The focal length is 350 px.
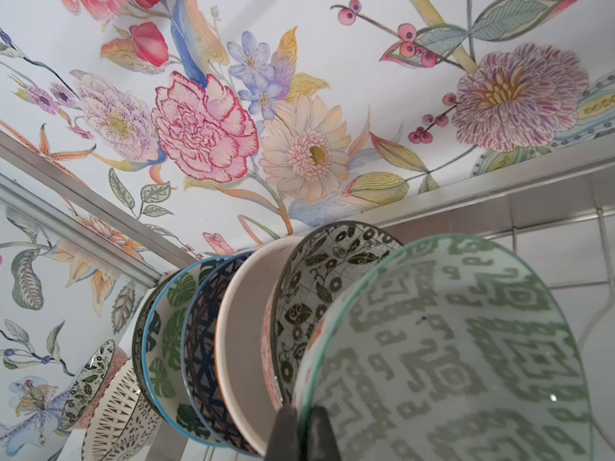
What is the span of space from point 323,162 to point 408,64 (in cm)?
13.1

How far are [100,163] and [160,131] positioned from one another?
0.506 feet

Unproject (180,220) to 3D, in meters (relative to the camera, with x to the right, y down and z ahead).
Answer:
(-0.211, -0.017, 0.569)

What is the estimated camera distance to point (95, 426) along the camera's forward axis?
1.358 ft

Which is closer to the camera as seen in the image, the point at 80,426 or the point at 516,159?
the point at 516,159

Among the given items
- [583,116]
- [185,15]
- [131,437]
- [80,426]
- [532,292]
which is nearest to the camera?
[532,292]

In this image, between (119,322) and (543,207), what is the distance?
777 millimetres

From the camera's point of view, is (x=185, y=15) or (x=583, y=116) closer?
(x=583, y=116)

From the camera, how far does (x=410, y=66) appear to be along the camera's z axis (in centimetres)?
28.2

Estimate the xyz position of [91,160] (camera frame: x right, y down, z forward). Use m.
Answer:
(-0.323, -0.098, 0.510)

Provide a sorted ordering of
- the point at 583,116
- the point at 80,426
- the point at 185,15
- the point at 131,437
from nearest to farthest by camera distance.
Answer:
the point at 583,116
the point at 185,15
the point at 131,437
the point at 80,426

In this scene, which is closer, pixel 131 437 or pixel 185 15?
pixel 185 15

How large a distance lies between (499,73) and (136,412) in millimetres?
440

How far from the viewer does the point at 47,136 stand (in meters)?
0.492

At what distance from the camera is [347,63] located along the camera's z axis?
296mm

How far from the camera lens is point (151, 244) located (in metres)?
0.319

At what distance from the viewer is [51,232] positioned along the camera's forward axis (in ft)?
2.201

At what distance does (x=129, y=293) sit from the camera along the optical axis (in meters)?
0.753

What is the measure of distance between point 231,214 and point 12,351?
0.467 m

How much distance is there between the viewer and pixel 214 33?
307mm

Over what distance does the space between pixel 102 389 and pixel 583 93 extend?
23.22 inches

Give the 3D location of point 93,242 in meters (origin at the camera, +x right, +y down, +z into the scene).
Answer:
(-0.435, 0.022, 0.697)

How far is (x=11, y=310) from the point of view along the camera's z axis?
607mm
